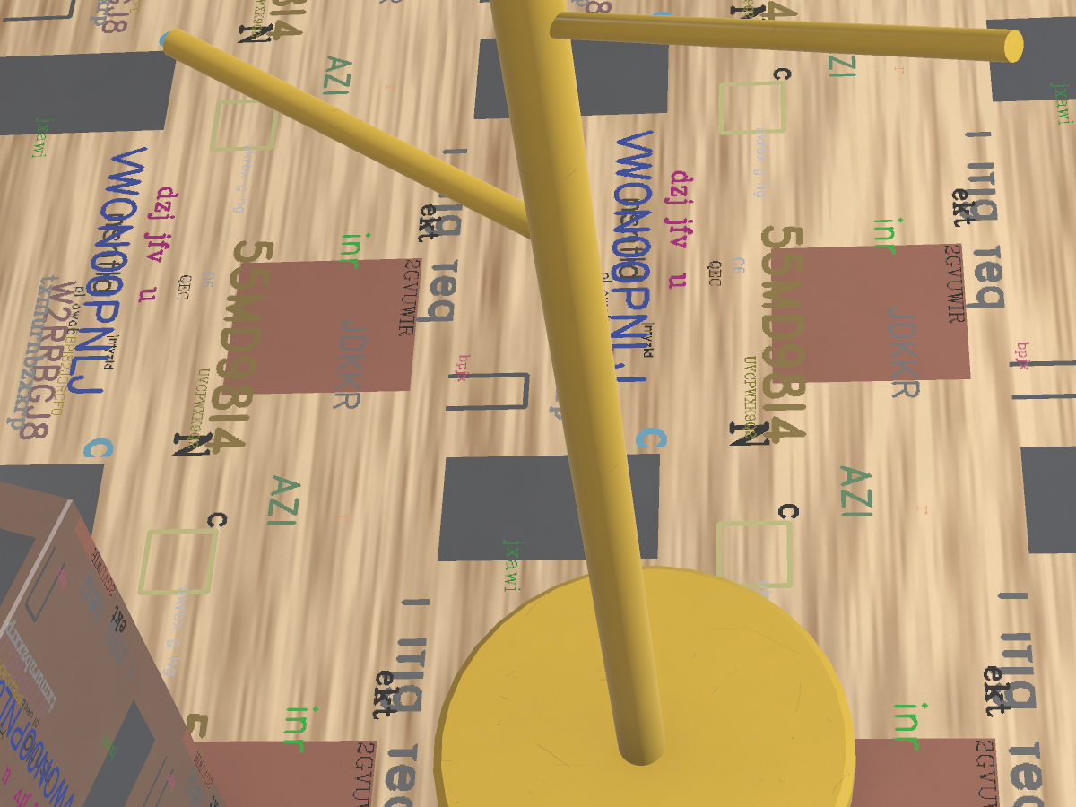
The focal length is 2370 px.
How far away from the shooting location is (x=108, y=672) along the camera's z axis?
2.118 ft

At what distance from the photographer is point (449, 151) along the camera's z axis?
36.23 inches

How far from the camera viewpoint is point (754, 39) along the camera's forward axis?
1.430 feet

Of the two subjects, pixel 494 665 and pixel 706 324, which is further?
pixel 706 324

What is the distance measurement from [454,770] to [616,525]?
0.518 ft

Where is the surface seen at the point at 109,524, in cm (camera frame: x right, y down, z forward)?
(-15.2, 4.3, 83.9)

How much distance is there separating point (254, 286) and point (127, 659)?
26.3 centimetres

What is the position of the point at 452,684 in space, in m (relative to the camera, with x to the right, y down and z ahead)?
(-0.028, 0.092, 0.776)

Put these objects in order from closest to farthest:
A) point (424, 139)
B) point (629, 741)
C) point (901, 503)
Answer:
1. point (629, 741)
2. point (901, 503)
3. point (424, 139)

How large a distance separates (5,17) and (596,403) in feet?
1.624

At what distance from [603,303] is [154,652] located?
0.310m

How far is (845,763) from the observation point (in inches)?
29.23

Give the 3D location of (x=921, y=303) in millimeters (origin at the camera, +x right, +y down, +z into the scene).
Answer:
(138, -36, 856)

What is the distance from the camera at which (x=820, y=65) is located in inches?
36.43

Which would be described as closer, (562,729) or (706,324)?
(562,729)

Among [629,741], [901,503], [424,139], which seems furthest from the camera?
[424,139]

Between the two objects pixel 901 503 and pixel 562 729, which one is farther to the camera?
pixel 901 503

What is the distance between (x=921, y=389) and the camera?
835mm

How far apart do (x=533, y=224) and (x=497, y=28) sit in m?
0.062

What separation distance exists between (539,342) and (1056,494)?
193mm

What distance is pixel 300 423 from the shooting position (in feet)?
2.805

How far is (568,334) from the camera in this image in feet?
1.833

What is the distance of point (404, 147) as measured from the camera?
55.6 cm
